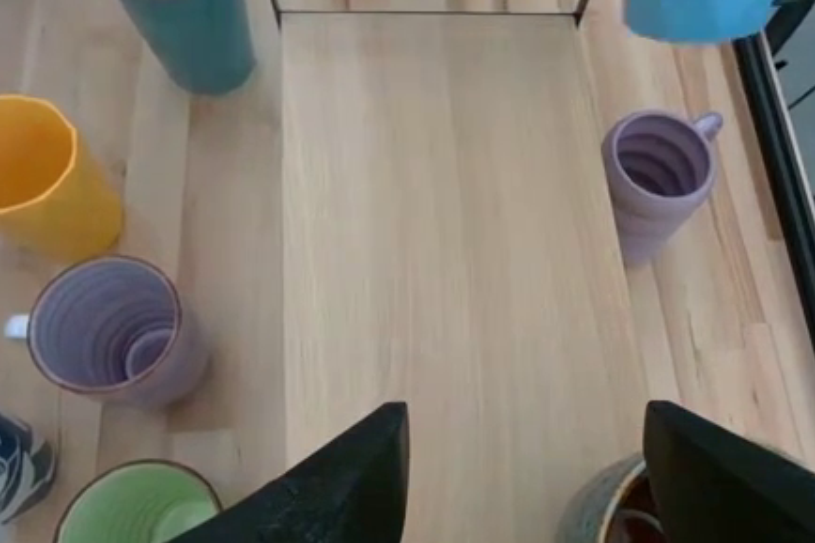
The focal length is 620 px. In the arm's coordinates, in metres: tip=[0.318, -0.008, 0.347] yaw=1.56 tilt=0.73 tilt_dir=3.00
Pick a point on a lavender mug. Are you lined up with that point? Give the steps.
Lavender mug: at (658, 153)
Where the gripper would land, going straight down: (450, 511)
Gap right in the image ≈ 0.161 m
Gap up in the image ≈ 0.271 m
Image right, in the arm's axes = (cos(yaw), sin(yaw)) = (cos(1.56), sin(1.56)) = (0.011, 1.000)
Image up, in the arm's axes = (-sin(yaw), cos(yaw)) = (-1.000, 0.011)
Move = gap right × image right + gap up × image up = 0.161 × (0.011, 1.000) + 0.271 × (-1.000, 0.011) = (-0.269, 0.164) m
Goal = tip + move = (0.318, -0.008) + (-0.269, 0.164) = (0.049, 0.156) m
Distance to move = √((-0.269)² + 0.164²) = 0.315 m
Lined up (within 0.02 m)? 0.315 ≥ 0.02, so no
